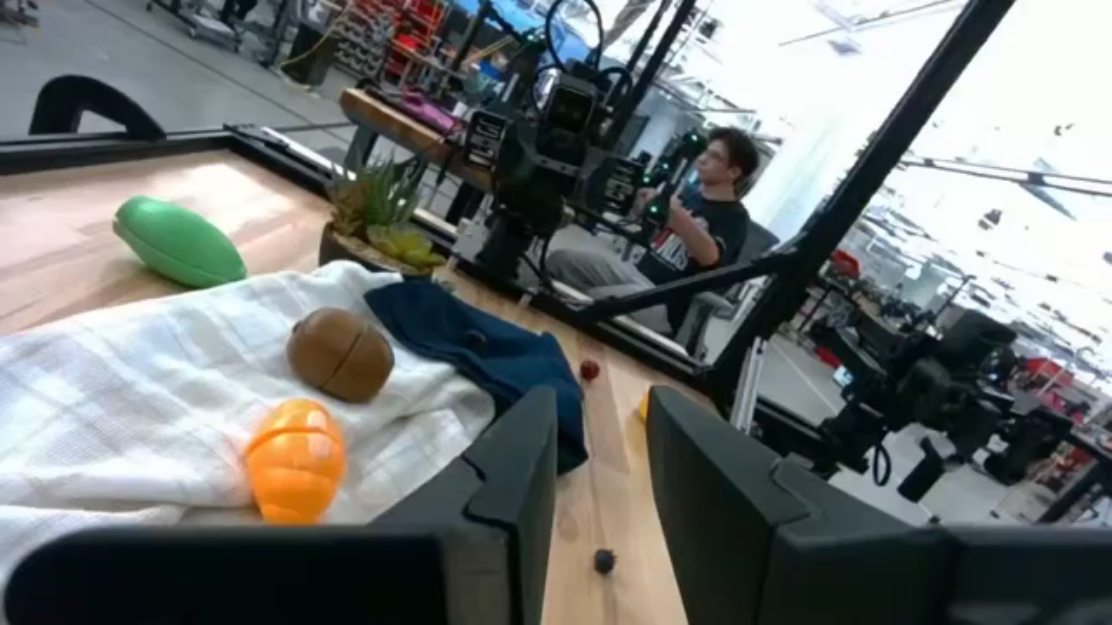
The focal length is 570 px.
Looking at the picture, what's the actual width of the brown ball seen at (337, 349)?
2.5 inches

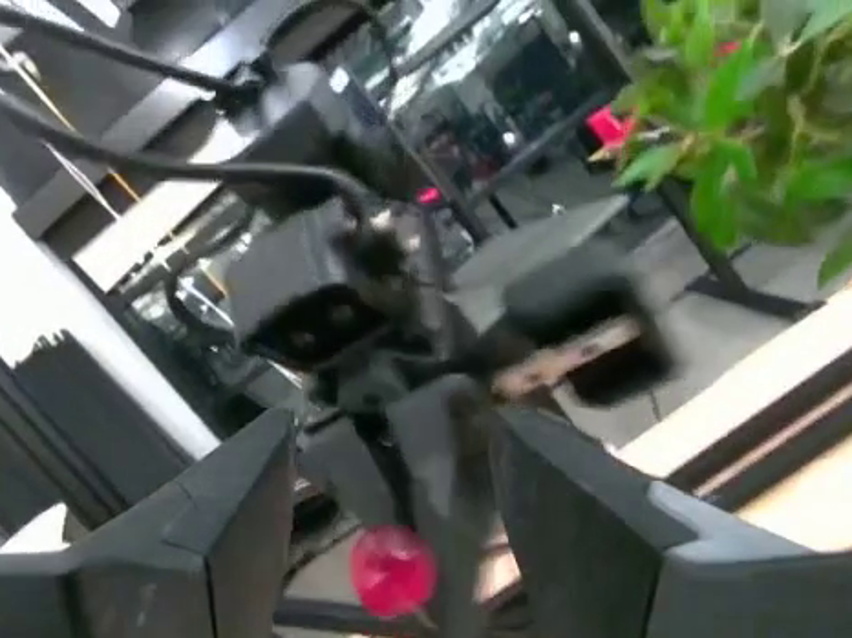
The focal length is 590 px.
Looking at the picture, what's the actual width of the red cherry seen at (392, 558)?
0.9 inches

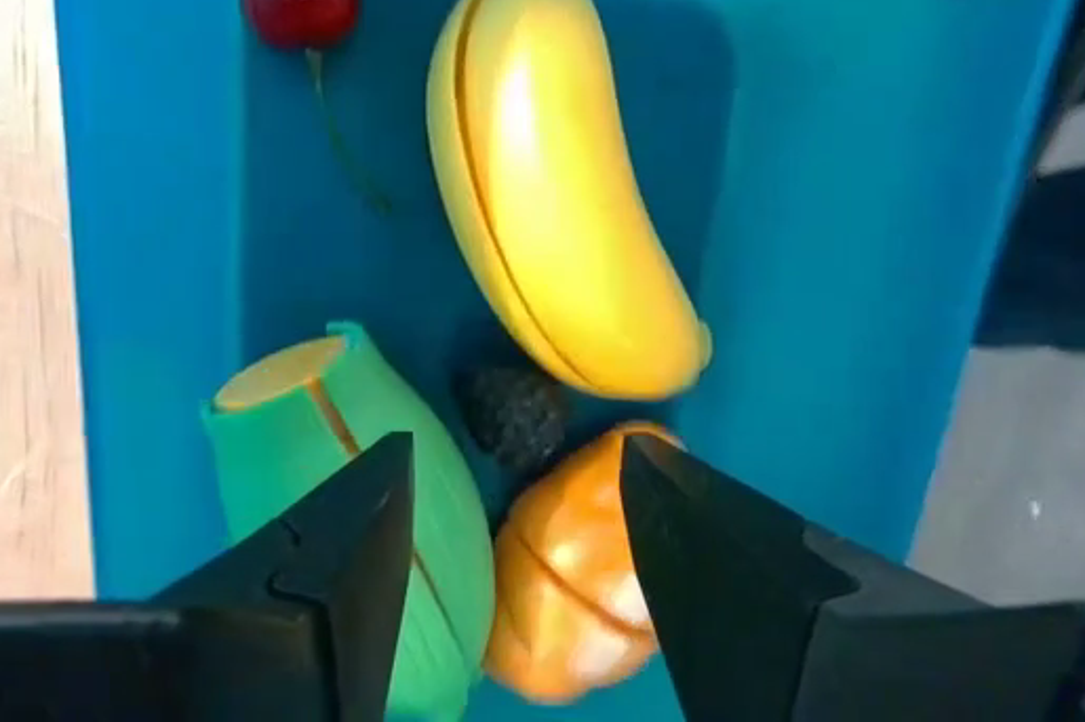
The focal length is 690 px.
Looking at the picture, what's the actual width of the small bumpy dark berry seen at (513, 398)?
0.9 inches

